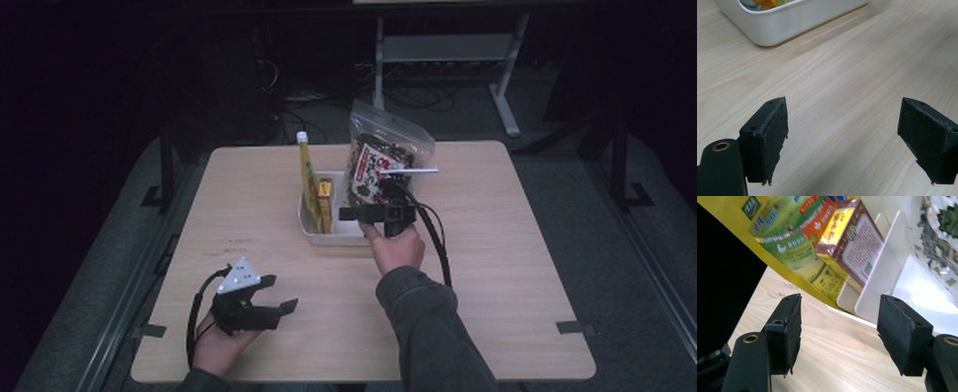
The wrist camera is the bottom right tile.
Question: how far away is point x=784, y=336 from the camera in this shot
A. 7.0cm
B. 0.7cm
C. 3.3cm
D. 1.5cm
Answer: A.

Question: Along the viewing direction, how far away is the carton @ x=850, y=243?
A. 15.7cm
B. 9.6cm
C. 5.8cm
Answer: A.

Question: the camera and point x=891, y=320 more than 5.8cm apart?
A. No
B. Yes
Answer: B.

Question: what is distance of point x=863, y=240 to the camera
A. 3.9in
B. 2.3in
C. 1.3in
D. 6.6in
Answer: D.

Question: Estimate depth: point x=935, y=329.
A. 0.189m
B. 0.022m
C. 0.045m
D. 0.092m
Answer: A.

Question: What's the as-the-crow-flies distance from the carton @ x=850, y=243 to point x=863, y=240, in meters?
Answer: 0.019m

